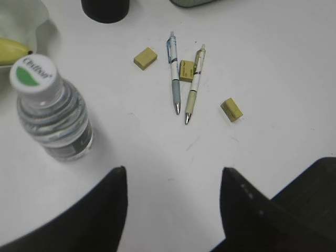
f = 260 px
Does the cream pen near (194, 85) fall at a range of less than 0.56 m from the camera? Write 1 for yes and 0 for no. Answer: 1
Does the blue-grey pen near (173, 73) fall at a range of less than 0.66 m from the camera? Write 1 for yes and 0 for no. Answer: 1
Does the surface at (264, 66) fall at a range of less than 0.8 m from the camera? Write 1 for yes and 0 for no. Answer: 1
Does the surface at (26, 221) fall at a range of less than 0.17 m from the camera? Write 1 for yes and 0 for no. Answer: 0
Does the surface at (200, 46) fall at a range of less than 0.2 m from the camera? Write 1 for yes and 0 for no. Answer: 0
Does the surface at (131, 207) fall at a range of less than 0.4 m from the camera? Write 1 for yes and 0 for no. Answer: 1
